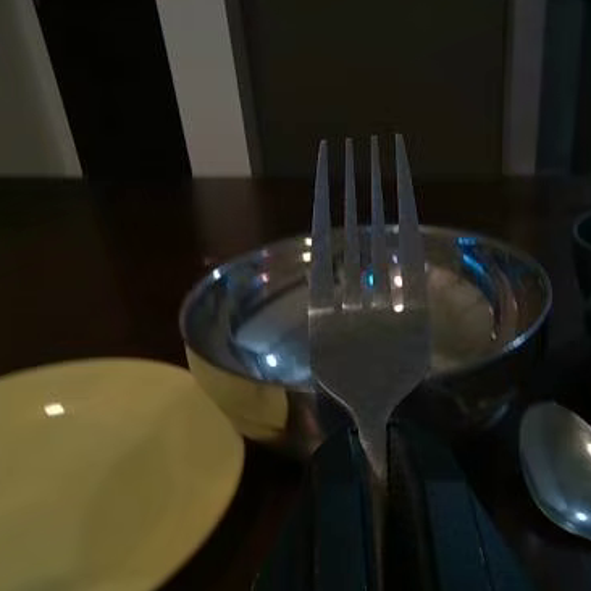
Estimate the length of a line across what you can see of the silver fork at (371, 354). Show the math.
Actual size ≈ 2.2 cm
Endpoints: (310, 358), (429, 351)
Size in the image = √((429 − 310)² + (358 − 351)²) = 119 px
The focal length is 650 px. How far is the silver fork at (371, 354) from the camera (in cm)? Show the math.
Depth = focal length × actual size / size in the image = 650 × 2.2 / 119 = 12.0 cm
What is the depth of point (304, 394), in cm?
22.2
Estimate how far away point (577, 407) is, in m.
0.297
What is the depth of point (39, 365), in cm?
41.3
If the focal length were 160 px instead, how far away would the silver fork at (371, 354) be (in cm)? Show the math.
Depth = focal length × actual size / size in the image = 160 × 2.2 / 119 = 3.0 cm
